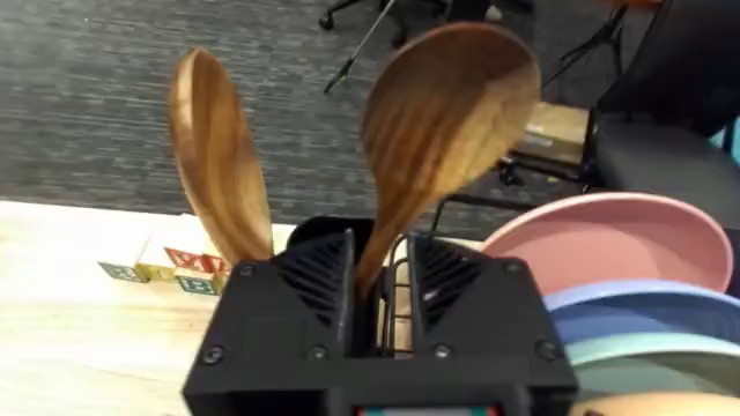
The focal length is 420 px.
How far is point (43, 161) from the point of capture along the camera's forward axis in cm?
151.7

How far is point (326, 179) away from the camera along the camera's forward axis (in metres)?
1.640

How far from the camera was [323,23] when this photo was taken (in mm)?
2235

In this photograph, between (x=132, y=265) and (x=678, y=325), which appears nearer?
(x=678, y=325)

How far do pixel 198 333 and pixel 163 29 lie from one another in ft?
7.188

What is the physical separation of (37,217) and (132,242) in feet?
0.379

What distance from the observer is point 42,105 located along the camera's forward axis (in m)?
1.683

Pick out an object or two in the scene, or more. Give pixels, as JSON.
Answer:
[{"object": "stacked plates", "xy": [624, 301]}, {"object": "wooden spoon", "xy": [445, 110]}]

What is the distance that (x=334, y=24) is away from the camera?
7.525ft

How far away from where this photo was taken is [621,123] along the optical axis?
1.333m

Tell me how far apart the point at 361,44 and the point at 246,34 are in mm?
585

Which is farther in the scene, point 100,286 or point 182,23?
point 182,23

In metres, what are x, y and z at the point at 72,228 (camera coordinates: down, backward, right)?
(0.024, -0.378, -0.271)

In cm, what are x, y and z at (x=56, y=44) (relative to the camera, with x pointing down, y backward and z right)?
(-71.9, -192.1, -145.2)

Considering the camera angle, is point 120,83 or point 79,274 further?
point 120,83

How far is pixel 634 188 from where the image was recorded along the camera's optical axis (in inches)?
45.47

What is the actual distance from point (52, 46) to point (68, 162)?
761mm

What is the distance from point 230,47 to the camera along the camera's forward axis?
81.38 inches
